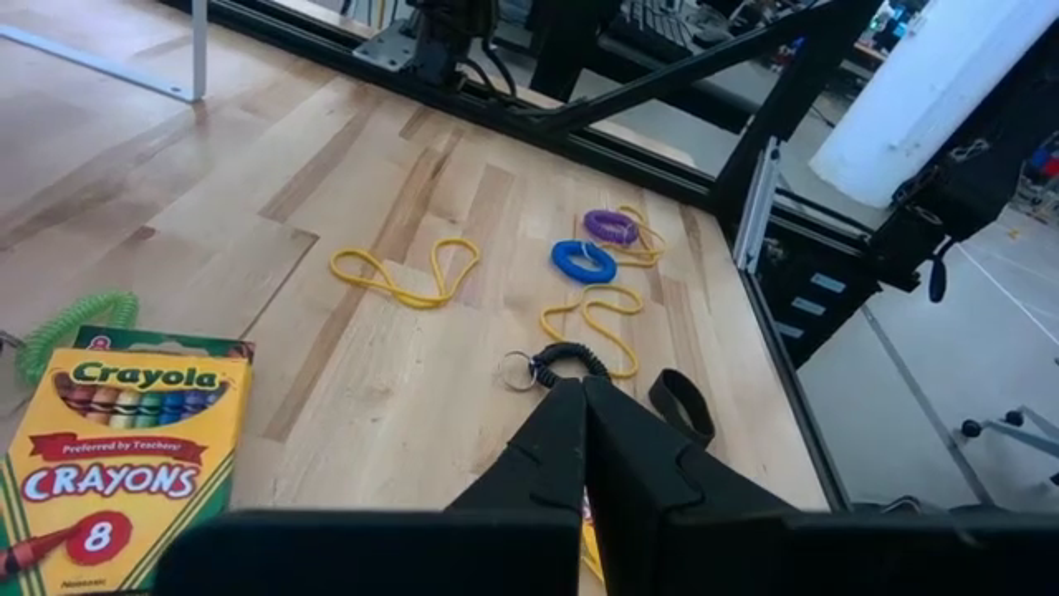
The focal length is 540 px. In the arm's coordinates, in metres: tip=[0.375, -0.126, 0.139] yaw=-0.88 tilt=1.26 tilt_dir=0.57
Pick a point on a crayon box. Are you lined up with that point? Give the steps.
Crayon box: at (124, 447)
Where the gripper would land, going straight down: below the image
Error right in the image ≈ -0.125 m
Error up in the image ≈ 0.050 m
Image right, in the arm's axes = (cos(yaw), sin(yaw)) = (cos(-0.88), sin(-0.88)) = (0.637, -0.771)
Image up, in the arm's axes = (-sin(yaw), cos(yaw)) = (0.771, 0.637)
Move = error right × image right + error up × image up = -0.125 × (0.637, -0.771) + 0.050 × (0.771, 0.637) = (-0.041, 0.128) m
Target = tip + move = (0.375, -0.126) + (-0.041, 0.128) = (0.334, 0.002) m
Length of the move = √((-0.041)² + 0.128²) = 0.134 m
Lined up (within 0.02 m)? 0.134 ≥ 0.02, so no
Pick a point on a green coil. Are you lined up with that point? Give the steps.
Green coil: at (76, 323)
Where the gripper would land, going straight down: below the image
Error right in the image ≈ -0.180 m
Error up in the image ≈ 0.112 m
Image right, in the arm's axes = (cos(yaw), sin(yaw)) = (cos(-0.88), sin(-0.88)) = (0.637, -0.771)
Image up, in the arm's axes = (-sin(yaw), cos(yaw)) = (0.771, 0.637)
Move = error right × image right + error up × image up = -0.180 × (0.637, -0.771) + 0.112 × (0.771, 0.637) = (-0.028, 0.210) m
Target = tip + move = (0.375, -0.126) + (-0.028, 0.210) = (0.347, 0.084) m
Length of the move = √((-0.028)² + 0.210²) = 0.212 m
Lined up (within 0.02 m)? 0.212 ≥ 0.02, so no
